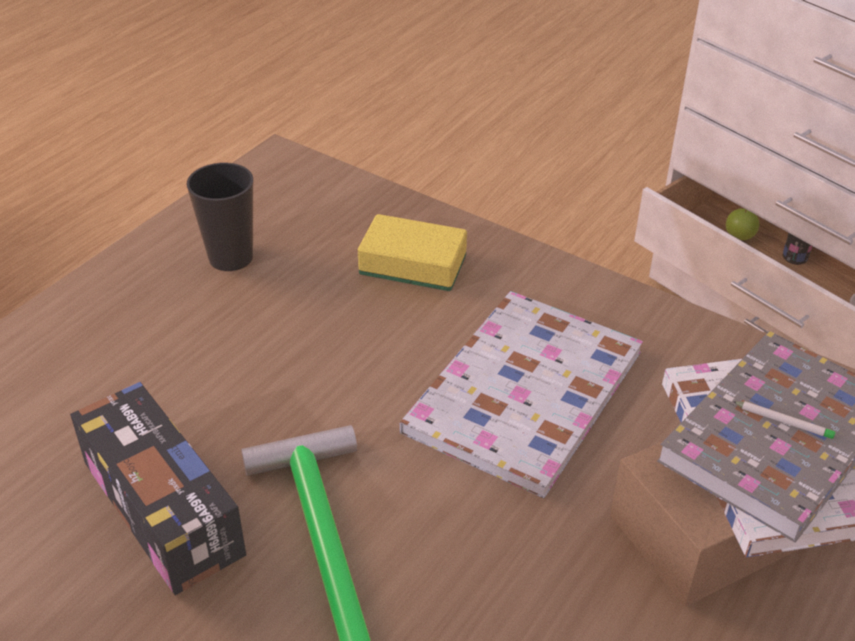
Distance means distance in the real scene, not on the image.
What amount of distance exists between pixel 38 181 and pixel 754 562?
230.5 centimetres

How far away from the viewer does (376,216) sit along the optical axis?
52.55 inches

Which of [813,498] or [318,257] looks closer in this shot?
[813,498]

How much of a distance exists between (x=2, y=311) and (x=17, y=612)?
161.2 centimetres

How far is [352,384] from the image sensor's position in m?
1.176

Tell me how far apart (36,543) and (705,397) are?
0.632 metres

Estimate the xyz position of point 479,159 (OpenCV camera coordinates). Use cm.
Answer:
(13.8, -42.4, 290.7)

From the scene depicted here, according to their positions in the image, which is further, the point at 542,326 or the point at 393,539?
the point at 542,326

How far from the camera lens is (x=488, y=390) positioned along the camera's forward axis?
1148 millimetres

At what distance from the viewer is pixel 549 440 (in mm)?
1097

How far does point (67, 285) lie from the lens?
1295 millimetres

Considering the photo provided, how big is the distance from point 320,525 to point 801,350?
47.7cm

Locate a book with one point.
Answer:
(523, 392)

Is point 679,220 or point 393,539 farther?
point 679,220

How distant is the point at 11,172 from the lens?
284.8cm

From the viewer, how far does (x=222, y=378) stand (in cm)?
118.2

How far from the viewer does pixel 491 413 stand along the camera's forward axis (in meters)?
1.123

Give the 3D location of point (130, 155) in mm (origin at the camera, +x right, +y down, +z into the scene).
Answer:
(-782, -434, 2908)
